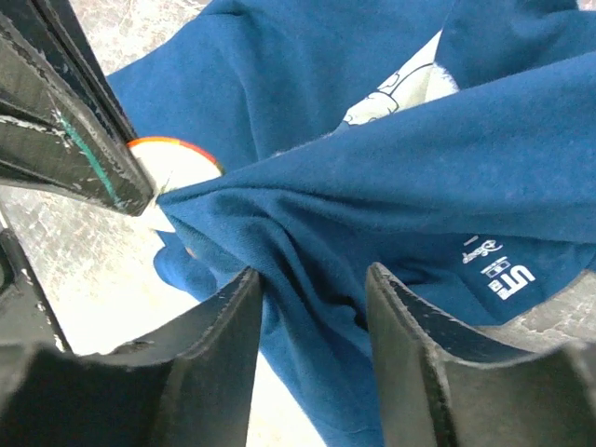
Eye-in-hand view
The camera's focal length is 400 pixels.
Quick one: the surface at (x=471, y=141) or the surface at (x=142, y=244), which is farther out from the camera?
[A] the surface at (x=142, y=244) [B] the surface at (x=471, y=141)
A
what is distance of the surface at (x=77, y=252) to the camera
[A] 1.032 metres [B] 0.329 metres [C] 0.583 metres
B
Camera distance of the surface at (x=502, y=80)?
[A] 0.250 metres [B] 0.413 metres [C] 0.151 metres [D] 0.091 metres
C
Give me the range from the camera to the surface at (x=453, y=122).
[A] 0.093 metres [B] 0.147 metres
B
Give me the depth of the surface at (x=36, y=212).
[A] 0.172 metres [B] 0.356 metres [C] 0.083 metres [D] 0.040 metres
B
